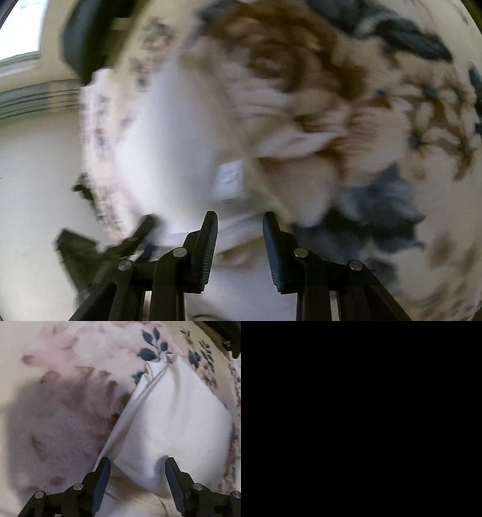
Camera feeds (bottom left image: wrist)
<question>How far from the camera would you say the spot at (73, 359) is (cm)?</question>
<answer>12.0 cm</answer>
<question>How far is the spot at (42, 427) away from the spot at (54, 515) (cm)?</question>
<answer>6.9 cm</answer>
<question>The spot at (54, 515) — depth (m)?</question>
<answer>0.064 m</answer>
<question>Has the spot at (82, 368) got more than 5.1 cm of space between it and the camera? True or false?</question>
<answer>true</answer>
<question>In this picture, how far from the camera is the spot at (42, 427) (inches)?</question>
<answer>4.0 in</answer>
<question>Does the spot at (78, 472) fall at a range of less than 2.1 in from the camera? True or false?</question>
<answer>false</answer>
